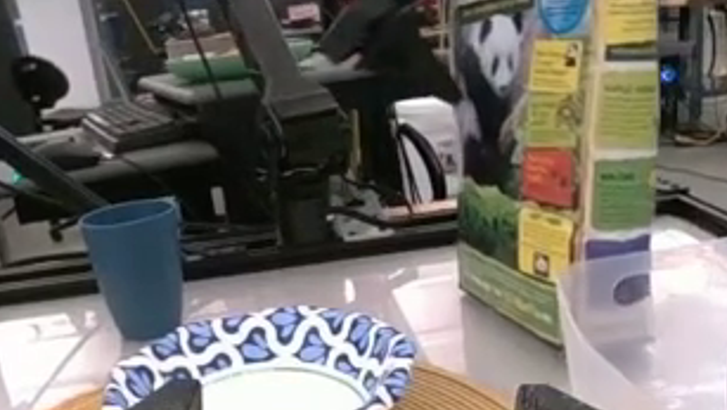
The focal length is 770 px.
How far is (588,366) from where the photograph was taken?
0.40m

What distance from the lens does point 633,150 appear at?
0.47 m

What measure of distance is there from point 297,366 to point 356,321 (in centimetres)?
5.0

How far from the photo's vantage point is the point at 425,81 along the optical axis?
23.20 inches

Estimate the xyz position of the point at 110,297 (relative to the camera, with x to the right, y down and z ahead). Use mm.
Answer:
(-204, 74, 599)

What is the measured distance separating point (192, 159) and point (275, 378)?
0.69 m

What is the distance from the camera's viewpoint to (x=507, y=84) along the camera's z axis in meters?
0.53

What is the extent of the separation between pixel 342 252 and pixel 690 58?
4.29 m

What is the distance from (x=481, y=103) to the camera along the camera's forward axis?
56.2cm

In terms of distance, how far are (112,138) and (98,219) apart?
0.59m

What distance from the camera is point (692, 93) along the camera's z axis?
14.869ft

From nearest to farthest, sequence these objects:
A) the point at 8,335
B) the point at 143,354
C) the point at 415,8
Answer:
the point at 143,354 → the point at 415,8 → the point at 8,335

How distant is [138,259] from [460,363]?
0.843ft

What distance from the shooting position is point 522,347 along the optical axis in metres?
0.52

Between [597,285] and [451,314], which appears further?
[451,314]

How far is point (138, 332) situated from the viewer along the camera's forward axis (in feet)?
1.98

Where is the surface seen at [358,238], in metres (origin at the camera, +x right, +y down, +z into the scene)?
(-0.006, 0.035, 0.782)

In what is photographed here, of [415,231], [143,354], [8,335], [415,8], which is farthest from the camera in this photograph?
[415,231]

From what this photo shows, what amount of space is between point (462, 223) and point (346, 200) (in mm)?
294

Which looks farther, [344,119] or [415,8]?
[344,119]

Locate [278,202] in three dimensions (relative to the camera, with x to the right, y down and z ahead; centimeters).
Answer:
(-8.5, -0.1, 75.8)

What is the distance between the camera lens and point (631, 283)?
0.49 m
